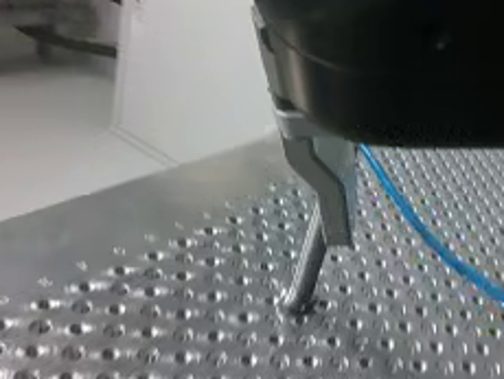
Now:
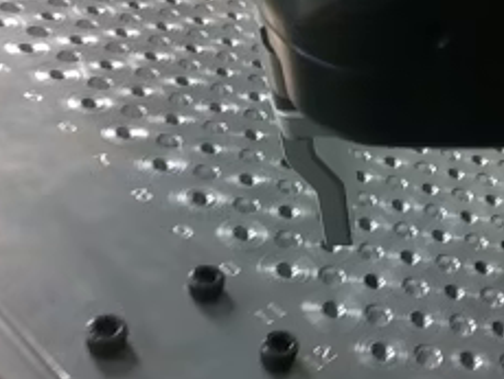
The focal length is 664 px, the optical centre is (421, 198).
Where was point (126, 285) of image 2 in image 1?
out of view
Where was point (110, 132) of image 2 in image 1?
out of view
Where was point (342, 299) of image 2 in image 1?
out of view
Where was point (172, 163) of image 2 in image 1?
out of view
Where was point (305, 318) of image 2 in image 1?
out of view
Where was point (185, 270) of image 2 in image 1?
out of view
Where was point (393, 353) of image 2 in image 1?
out of view
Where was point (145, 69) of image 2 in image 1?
out of view
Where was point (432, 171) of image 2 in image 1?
out of view
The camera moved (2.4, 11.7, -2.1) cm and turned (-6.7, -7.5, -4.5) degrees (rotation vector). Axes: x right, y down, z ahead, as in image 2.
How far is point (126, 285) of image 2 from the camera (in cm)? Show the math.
In image 1: out of view, so can't triangulate
Depth: about 18.3 cm
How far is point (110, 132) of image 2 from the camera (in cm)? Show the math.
In image 1: out of view, so can't triangulate
Depth: about 23.0 cm
